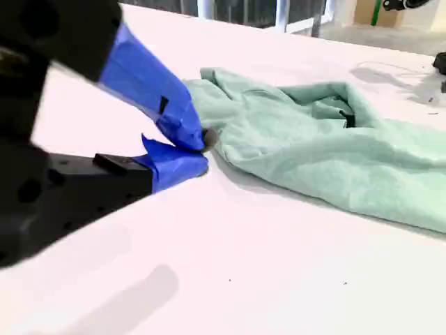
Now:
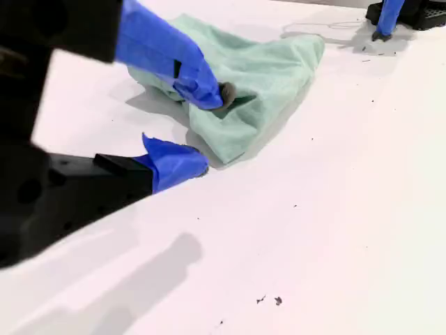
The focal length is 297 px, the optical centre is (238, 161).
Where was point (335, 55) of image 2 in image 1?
[396, 105]
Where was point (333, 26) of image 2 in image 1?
[395, 73]
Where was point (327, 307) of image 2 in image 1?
out of view
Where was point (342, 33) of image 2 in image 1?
[404, 80]
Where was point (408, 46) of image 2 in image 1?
out of view
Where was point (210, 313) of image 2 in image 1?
out of view
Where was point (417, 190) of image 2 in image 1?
out of view
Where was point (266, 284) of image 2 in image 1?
out of view
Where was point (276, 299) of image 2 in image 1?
out of view
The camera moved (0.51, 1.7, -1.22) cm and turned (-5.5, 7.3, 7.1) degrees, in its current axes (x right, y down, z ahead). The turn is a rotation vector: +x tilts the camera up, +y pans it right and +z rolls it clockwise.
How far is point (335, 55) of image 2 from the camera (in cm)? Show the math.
Match in image 1: (396, 105)
Lens distortion: too large to triangulate
Depth by eye ≈ 35.7 cm
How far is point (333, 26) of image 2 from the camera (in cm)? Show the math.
Match in image 1: (395, 73)
Lens distortion: too large to triangulate
Depth by eye ≈ 45.5 cm
